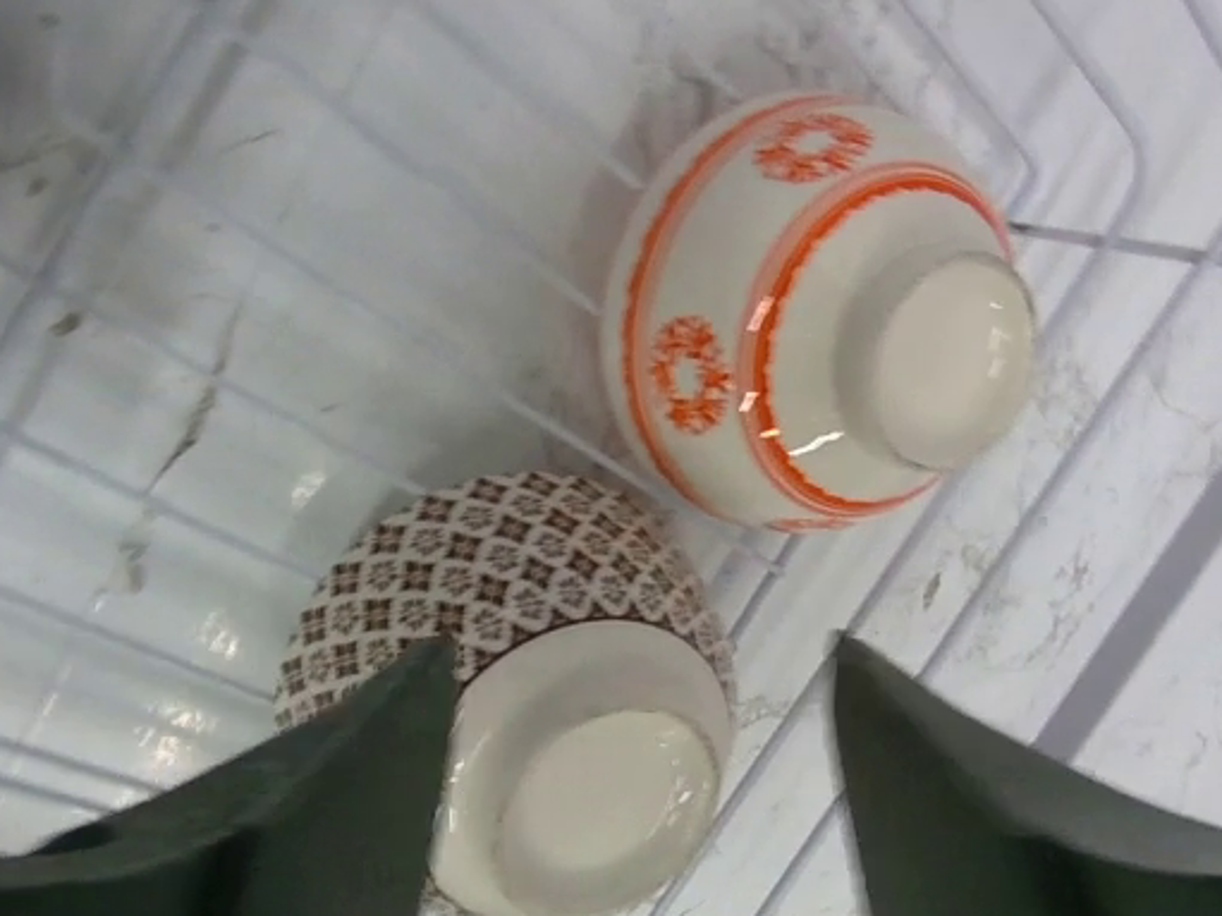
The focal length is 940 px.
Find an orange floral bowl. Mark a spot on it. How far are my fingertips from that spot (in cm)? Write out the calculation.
Where the fingertips would meet: pixel (639, 659), depth ≈ 14.9 cm
Orange floral bowl: pixel (816, 316), depth ≈ 19.2 cm
Ahead = object depth − fingertip depth = 19.2 − 14.9 = 4.3 cm
Right of the fingertips ≈ 3.6 cm
Down from the fingertips ≈ -6.4 cm
Distance = √(ahead² + right² + down²) = √(4.3² + 3.6² + (-6.4)²) = 8.5 cm
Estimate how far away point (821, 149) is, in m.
0.199
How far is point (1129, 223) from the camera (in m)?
0.315
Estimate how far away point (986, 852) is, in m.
0.080
